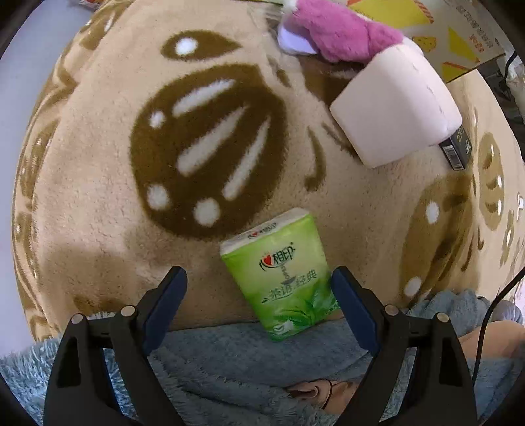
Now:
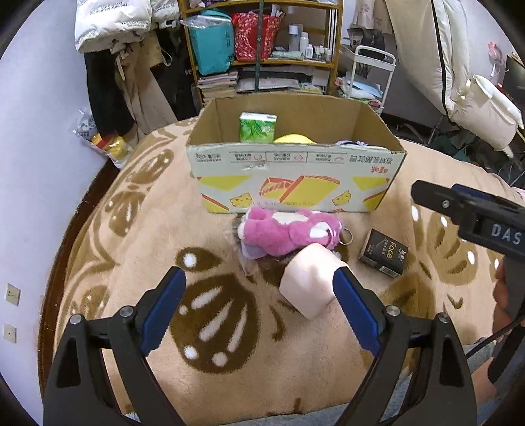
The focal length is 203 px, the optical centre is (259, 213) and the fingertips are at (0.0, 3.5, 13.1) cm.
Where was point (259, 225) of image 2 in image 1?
[325, 1]
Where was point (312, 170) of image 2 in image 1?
out of view
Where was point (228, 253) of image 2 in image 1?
[252, 39]
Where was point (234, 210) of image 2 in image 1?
[270, 1]
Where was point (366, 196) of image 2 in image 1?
[449, 61]
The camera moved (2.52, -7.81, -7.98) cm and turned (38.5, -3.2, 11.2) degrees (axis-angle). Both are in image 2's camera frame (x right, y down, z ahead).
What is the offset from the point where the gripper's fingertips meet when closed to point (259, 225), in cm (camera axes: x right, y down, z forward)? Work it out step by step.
Same point in image 1: (325, 1)
Lens distortion: too large to triangulate
Estimated depth ≈ 20.8 cm
Right of the camera = (x - centre x) × depth / focal length = (259 - 259) × 20.8 / 203 = 0.0 cm
Down from the camera = (y - centre y) × depth / focal length = (225 - 213) × 20.8 / 203 = 1.2 cm
Offset = (right, down, depth) - fingertips = (0.0, 1.2, 20.8) - (0.0, 3.5, 13.1) = (0.0, -2.3, 7.7) cm
Would closing now pinch that exact spot? no
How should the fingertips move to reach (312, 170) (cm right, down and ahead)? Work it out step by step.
Same point in image 1: out of view, so can't triangulate
Estimated depth ≈ 20.2 cm
Right of the camera ≈ 5.5 cm
Down from the camera ≈ -4.4 cm
Offset = (right, down, depth) - fingertips = (5.5, -4.4, 20.2) - (0.0, 3.5, 13.1) = (5.5, -7.9, 7.1) cm
Would closing now pinch that exact spot? no
